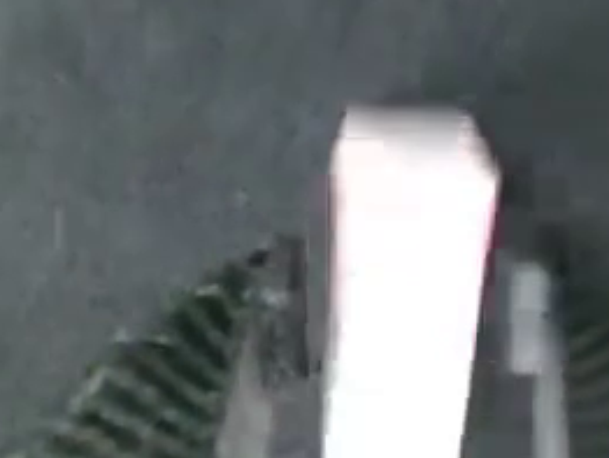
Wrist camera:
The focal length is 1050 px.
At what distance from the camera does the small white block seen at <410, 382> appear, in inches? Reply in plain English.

The estimated depth of the small white block seen at <410, 382> from the camera is 5.1 inches.

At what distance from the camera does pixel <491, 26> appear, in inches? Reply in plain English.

The estimated depth of pixel <491, 26> from the camera is 4.8 inches.

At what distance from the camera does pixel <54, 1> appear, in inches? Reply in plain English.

The estimated depth of pixel <54, 1> from the camera is 5.1 inches.

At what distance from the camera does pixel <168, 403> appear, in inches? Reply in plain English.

The estimated depth of pixel <168, 403> from the camera is 4.1 inches.

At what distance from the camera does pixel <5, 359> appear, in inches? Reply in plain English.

The estimated depth of pixel <5, 359> from the camera is 6.3 inches.

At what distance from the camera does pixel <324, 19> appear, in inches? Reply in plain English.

The estimated depth of pixel <324, 19> from the camera is 4.9 inches.

